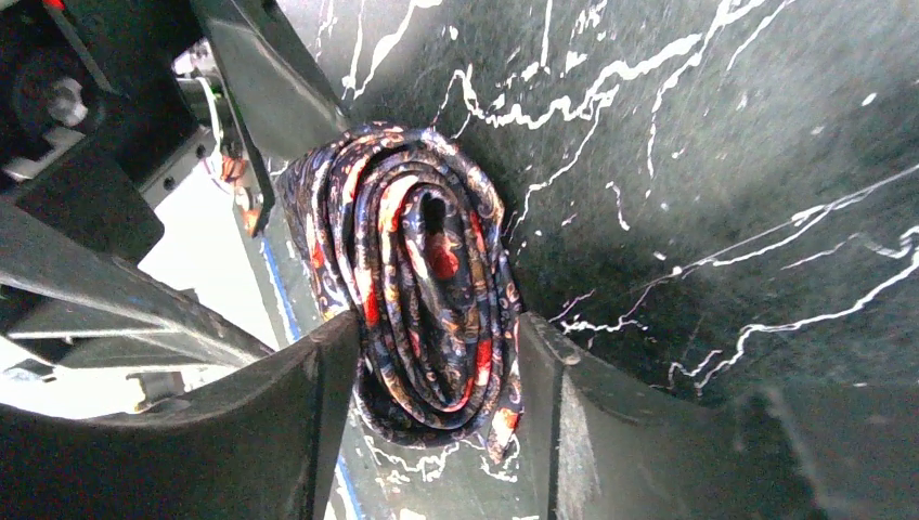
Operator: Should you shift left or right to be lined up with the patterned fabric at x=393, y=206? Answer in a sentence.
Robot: Compared with the jaws, the patterned fabric at x=393, y=206 is off to the left.
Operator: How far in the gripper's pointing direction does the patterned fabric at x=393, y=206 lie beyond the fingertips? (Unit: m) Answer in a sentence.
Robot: For the fingertips to be even with the patterned fabric at x=393, y=206, the arm must advance 0.027 meters.
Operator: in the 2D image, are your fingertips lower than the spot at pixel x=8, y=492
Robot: No.
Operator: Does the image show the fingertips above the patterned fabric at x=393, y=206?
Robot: No.
